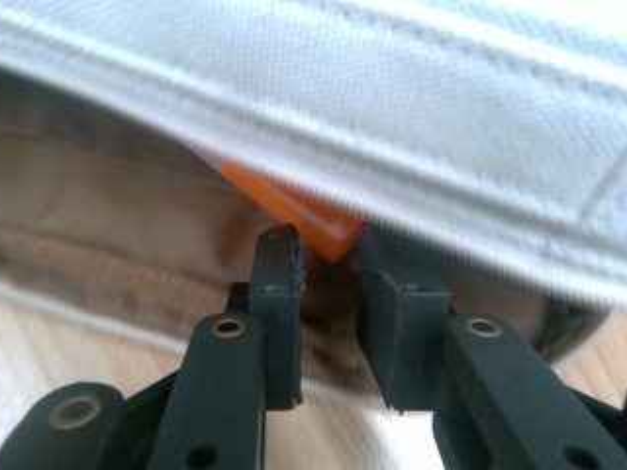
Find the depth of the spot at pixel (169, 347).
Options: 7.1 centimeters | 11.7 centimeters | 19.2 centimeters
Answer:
11.7 centimeters
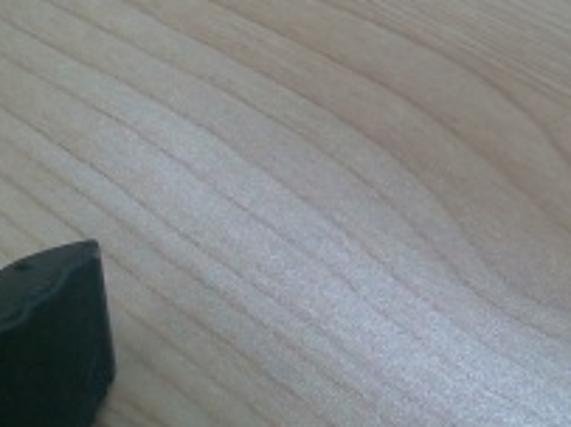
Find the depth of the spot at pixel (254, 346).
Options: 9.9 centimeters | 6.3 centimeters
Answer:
9.9 centimeters
